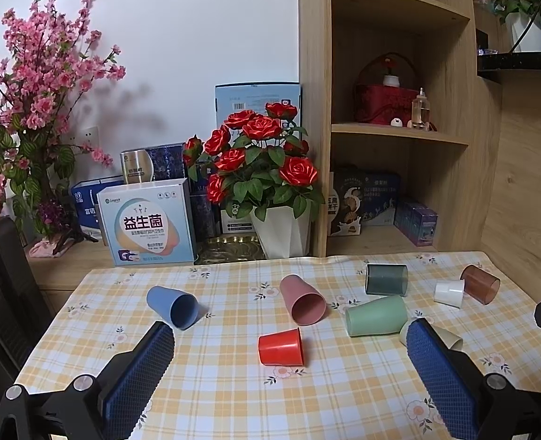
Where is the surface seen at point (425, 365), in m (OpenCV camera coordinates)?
(0.057, 0.053, 0.085)

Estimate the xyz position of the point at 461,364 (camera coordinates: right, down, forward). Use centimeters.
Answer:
(6.1, 4.6, 7.0)

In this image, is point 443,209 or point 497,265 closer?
point 497,265

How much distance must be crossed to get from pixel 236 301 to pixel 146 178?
483 mm

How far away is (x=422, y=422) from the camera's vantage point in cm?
29.0

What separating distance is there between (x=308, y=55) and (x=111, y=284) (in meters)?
0.804

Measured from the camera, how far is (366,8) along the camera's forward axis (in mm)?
614

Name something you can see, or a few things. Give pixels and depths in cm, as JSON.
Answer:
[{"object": "red cup", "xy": [281, 347], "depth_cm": 40.4}]

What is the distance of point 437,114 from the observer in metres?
0.752

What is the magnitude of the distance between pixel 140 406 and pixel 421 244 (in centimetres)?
93.2

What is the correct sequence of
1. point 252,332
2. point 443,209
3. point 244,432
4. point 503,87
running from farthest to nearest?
point 443,209
point 503,87
point 252,332
point 244,432

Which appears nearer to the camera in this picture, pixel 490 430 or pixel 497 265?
pixel 490 430

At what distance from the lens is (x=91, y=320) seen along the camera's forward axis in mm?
516

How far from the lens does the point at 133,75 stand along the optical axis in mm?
854

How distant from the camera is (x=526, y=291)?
52.1 cm

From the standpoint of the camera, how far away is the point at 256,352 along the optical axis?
0.455 m

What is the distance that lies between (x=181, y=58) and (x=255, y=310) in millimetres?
830

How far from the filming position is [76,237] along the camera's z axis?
95.0 cm
